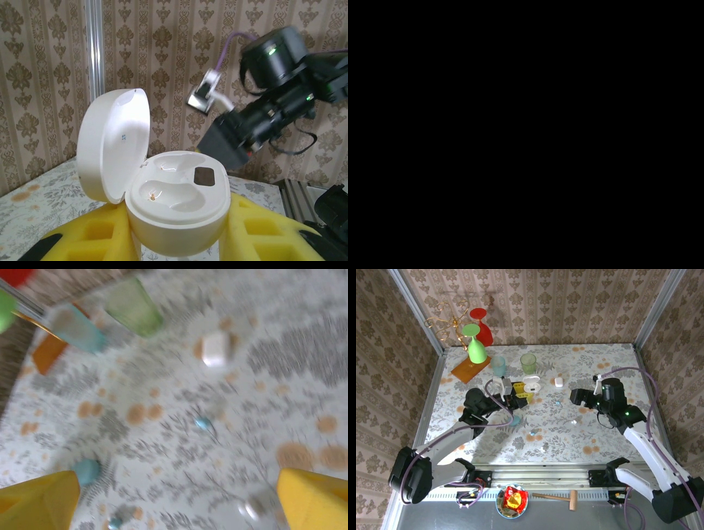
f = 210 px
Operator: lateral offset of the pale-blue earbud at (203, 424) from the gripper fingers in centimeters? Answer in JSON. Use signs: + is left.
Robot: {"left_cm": -4.0}
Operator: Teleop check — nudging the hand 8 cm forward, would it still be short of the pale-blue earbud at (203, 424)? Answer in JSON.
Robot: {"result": true}
